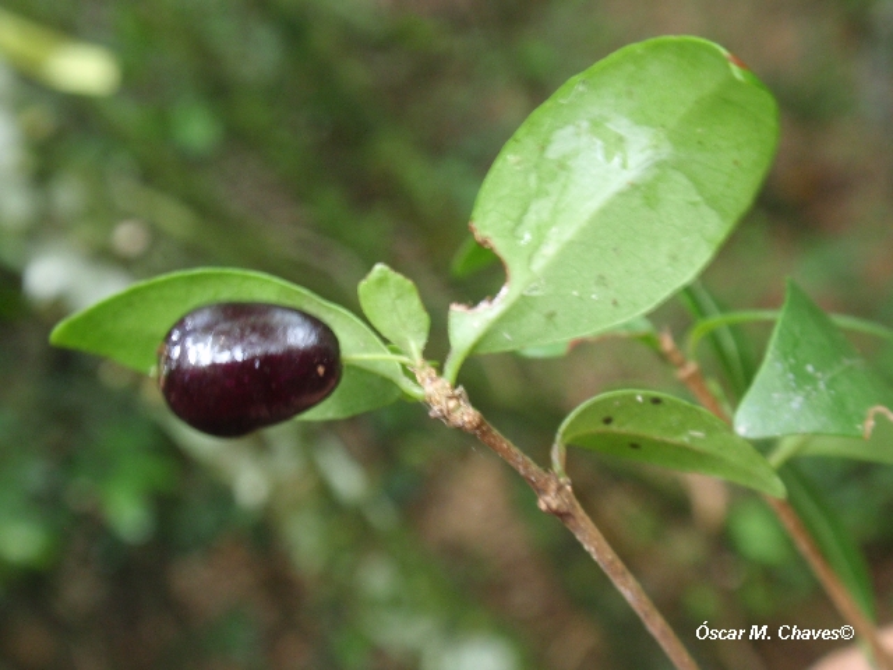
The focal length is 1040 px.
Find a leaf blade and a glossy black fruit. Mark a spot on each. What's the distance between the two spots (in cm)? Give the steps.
Leaf blade: at (617, 191), depth ≈ 7.1 cm
Glossy black fruit: at (246, 366), depth ≈ 7.1 cm
Gap in the image plane ≈ 2.8 cm
Depth gap = 7.1 − 7.1 = 0.0 cm
Straight-line distance = √(gap in the image plane² + depth gap²) = √(2.8² + 0.0²) = 2.8 cm
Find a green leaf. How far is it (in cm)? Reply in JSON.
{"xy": [196, 288], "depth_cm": 7.6}
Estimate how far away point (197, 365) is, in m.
0.070
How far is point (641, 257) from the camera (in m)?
0.071
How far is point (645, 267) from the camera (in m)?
0.071
